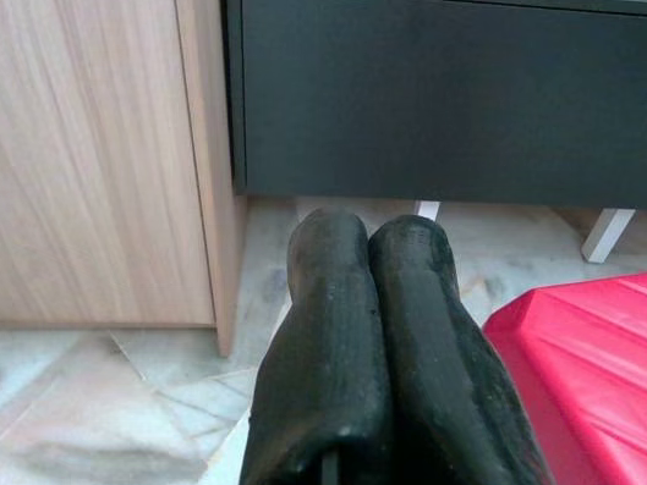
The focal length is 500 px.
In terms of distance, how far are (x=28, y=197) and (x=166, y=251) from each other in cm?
17.4

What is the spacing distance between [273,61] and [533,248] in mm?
761

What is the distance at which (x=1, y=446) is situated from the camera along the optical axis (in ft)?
2.35

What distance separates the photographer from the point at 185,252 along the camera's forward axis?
0.67m

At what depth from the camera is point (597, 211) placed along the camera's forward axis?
1238mm

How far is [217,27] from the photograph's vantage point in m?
0.59

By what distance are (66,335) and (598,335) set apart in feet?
2.66

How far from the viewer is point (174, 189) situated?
59.3 cm

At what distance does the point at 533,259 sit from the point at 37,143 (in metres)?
0.97

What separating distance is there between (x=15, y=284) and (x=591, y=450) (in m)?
0.72

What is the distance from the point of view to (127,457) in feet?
2.36

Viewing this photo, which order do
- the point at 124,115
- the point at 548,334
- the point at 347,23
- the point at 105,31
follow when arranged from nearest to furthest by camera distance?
the point at 548,334 < the point at 105,31 < the point at 124,115 < the point at 347,23

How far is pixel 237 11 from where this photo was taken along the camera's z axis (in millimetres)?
613

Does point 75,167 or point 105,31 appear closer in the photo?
point 105,31

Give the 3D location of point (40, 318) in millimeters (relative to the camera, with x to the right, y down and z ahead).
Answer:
(-427, 115, 758)

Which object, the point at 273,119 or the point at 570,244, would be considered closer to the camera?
the point at 273,119

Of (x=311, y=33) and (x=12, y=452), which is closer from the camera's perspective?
(x=311, y=33)

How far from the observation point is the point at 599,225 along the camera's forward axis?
3.459 feet

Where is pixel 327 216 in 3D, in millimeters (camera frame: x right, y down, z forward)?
(1, -5, 95)

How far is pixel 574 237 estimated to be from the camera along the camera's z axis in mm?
1162

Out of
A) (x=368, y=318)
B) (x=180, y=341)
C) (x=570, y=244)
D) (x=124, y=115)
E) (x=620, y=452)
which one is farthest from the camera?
(x=570, y=244)

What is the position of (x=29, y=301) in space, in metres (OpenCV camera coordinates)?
(-0.428, 0.086, 0.730)

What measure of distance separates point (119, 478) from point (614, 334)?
0.65 m
